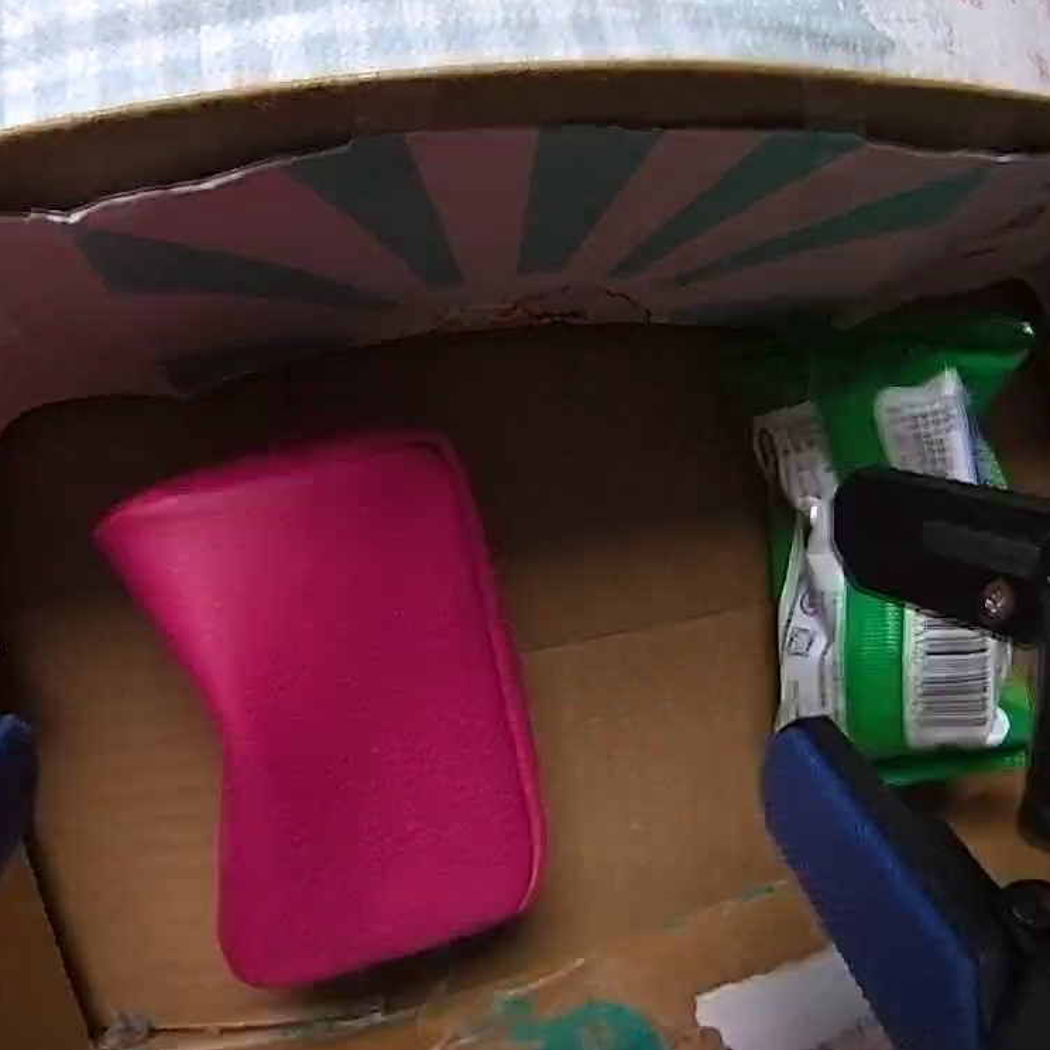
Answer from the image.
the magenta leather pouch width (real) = 2.2 inches
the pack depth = 6.6 inches
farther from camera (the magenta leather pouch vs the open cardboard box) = the magenta leather pouch
